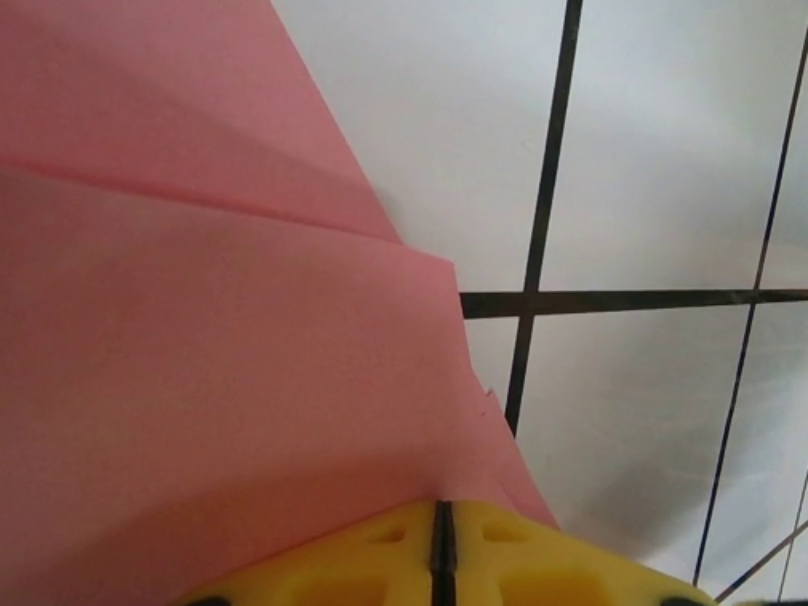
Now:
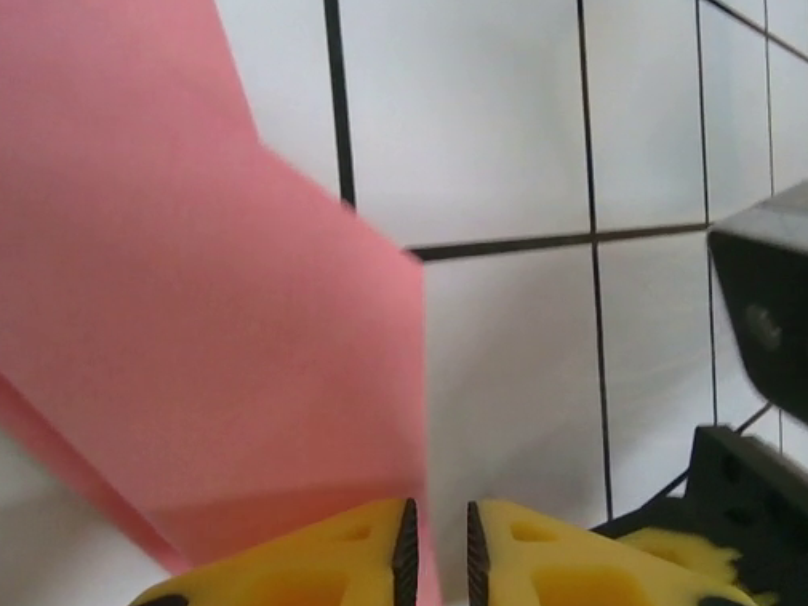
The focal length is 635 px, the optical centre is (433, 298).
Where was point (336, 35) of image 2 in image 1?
[577, 7]
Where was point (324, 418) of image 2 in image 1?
[457, 497]
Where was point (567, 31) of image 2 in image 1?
[792, 46]
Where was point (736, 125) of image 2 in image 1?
out of view
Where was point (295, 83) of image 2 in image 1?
[520, 63]
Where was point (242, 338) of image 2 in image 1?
[396, 397]
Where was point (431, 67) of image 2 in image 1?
[660, 68]
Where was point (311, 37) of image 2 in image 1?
[550, 3]
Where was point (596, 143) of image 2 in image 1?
[783, 186]
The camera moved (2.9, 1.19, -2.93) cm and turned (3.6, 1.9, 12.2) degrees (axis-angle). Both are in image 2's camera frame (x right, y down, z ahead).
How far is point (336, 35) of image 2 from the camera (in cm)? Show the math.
Match in image 1: (577, 7)
Lens distortion: small
Corrected for the turn = (577, 7) rotated by (-3.6, -1.9, -12.2) degrees = (493, 34)
Shift in x = 493 - 336 = 157 px
Pixels from centre = 493 - 433 = 60 px
Depth = (focal length · move right - pixels from centre · move ahead) / shift = (635 · 2.9 - 60 · (-2.93)) / 157 = (1841.5 - (-175.8)) / 157 = 2017.3 / 157 = 12.8 cm
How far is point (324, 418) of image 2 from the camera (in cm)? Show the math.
Match in image 1: (457, 497)
Lens distortion: small
Corrected for the turn = (457, 497) rotated by (-3.6, -1.9, -12.2) degrees = (483, 533)
Shift in x = 483 - 324 = 159 px
Pixels from centre = 483 - 433 = 50 px
Depth = (focal length · move right - pixels from centre · move ahead) / shift = (635 · 2.9 - 50 · (-2.93)) / 159 = (1841.5 - (-146.5)) / 159 = 1988 / 159 = 12.5 cm
